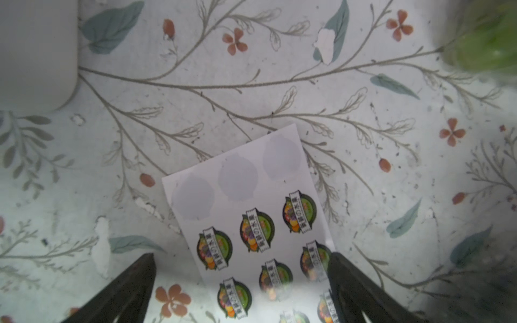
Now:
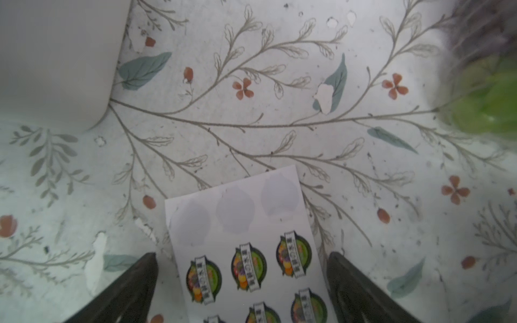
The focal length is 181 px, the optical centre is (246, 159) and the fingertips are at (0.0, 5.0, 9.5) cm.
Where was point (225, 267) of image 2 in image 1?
[234, 234]
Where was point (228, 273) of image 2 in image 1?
[238, 239]
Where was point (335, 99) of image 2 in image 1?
[337, 45]
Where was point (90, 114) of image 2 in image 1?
[59, 89]
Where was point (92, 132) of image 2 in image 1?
[66, 110]
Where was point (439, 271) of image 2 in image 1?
[433, 209]
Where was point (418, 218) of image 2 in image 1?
[416, 164]
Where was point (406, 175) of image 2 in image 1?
[407, 122]
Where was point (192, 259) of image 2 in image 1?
[200, 232]
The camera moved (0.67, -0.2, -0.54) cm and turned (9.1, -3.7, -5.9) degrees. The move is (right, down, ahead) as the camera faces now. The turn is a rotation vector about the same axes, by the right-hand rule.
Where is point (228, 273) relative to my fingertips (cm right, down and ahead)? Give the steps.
Same point in image 1: (238, 239)
Lens distortion: small, but non-square pixels can throw off triangulation
Depth ≈ 8.9 cm
Right of the camera ≈ -0.9 cm
Down from the camera ≈ 5.3 cm
Offset = (right, down, depth) − fingertips = (-0.9, 5.3, 8.9) − (0.0, 5.0, 9.5) = (-0.9, 0.3, -0.6) cm
Between the fingers? yes
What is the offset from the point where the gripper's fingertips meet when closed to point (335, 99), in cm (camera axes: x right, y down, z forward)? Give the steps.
Same point in image 1: (337, 45)
Lens distortion: small
With the camera's turn undone = (337, 45) rotated by (-9.1, 3.7, 5.9) degrees = (354, 88)
Disparity in x = 354 − 335 = 19 px
Pixels from centre = 354 − 246 = 108 px
Depth = (focal length × move right − pixels from centre × move ahead) ÷ disparity = (181 × 0.67 − 108 × (-0.54)) ÷ 19 = (121.27 − (-58.32)) ÷ 19 = 179.59 ÷ 19 = 9.5 cm
Right of the camera = (x − centre x) × depth ÷ focal length = (335 − 246) × 9.5 ÷ 181 = 4.7 cm
Down from the camera = (y − centre y) × depth ÷ focal length = (99 − 159) × 9.5 ÷ 181 = -3.1 cm
Offset = (right, down, depth) − fingertips = (4.7, -3.1, 9.5) − (0.0, 5.0, 9.5) = (4.7, -8.1, 0.0) cm
Between the fingers? no
